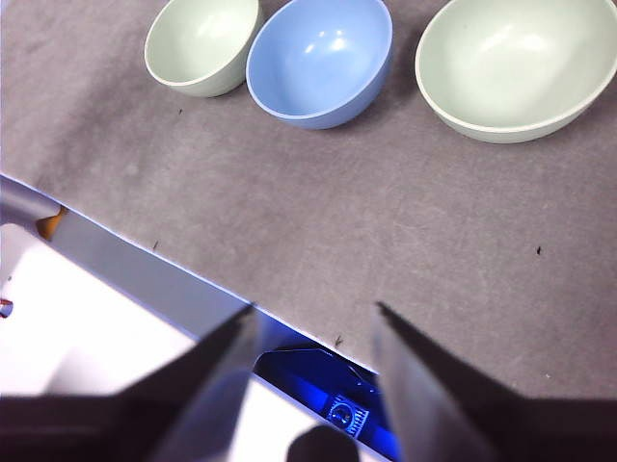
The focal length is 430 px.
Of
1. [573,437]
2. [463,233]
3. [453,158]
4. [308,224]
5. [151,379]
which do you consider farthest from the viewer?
[308,224]

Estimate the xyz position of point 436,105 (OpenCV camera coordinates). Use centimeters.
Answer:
(8.6, -8.9, 31.3)

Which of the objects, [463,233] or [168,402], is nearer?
[168,402]

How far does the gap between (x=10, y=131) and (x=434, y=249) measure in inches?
23.78

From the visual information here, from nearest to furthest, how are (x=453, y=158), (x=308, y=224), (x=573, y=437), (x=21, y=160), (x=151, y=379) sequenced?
(x=573, y=437) < (x=151, y=379) < (x=453, y=158) < (x=308, y=224) < (x=21, y=160)

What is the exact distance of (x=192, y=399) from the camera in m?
0.078

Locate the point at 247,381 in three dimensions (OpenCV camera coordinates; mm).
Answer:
(-18, 40, 115)

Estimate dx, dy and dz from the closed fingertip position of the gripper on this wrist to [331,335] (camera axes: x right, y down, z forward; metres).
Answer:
(0.012, 0.059, 0.212)

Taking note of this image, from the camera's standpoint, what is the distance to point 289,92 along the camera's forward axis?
0.423 meters

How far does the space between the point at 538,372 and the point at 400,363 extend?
233 millimetres

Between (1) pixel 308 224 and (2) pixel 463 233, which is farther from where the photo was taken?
(1) pixel 308 224

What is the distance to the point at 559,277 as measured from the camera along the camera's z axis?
0.301 m

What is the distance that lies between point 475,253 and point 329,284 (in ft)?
0.384

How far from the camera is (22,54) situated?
26.18 inches

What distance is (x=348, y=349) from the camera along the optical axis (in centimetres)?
33.7

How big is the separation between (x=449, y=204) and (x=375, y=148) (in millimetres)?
86

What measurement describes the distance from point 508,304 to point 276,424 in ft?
0.637

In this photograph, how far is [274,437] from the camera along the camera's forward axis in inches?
13.09

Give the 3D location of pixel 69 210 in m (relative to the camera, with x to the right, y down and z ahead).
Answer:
(-0.288, -0.023, 0.512)

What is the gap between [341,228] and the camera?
1.223 feet

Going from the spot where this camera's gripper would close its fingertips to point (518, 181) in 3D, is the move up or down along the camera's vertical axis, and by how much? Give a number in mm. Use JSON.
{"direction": "up", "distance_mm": 63}

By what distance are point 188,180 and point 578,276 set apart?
359mm

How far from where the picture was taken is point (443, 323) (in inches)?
12.52

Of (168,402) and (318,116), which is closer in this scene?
(168,402)

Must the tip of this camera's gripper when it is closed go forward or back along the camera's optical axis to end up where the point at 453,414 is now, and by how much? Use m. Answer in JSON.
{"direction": "back", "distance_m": 0.057}

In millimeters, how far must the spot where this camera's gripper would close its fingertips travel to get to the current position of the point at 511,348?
218

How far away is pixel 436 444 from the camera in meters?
0.084
